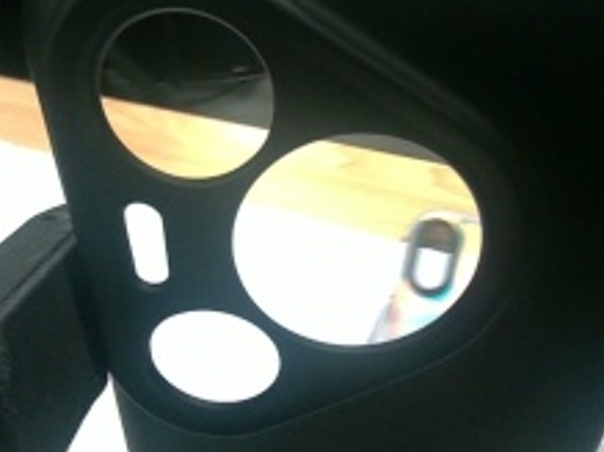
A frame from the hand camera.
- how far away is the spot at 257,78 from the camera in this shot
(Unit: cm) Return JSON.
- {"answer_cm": 173.7}
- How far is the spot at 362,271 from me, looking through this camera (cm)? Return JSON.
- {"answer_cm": 36.1}
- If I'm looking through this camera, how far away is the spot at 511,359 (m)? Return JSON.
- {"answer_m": 0.086}
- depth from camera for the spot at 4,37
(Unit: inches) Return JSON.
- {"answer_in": 56.7}
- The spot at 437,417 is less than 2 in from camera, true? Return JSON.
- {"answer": false}
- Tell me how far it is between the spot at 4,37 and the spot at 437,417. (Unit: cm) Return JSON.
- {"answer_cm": 160.4}
